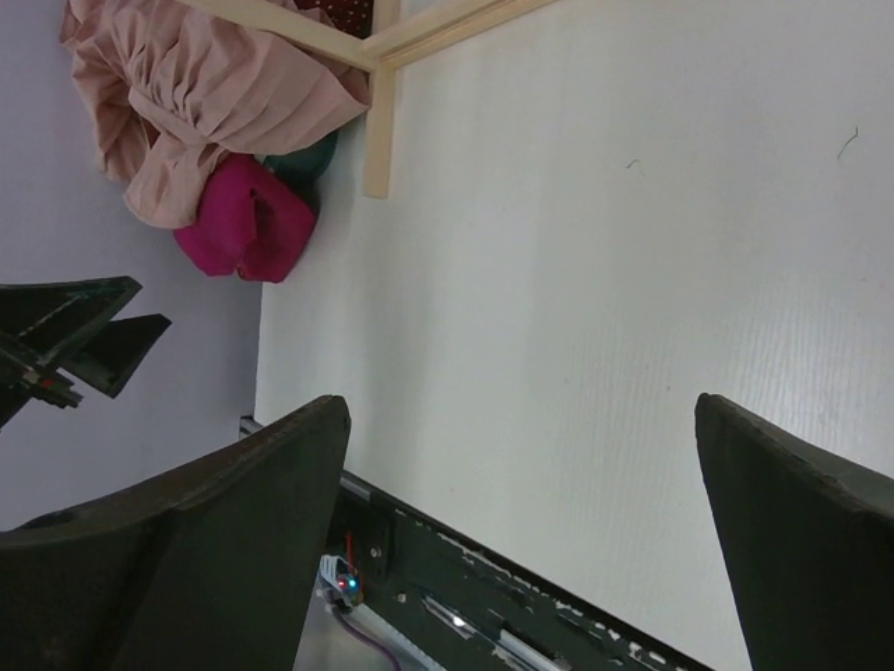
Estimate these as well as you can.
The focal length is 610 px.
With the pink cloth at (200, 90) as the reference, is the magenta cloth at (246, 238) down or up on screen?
down
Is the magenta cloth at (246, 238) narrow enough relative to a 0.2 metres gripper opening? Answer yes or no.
yes
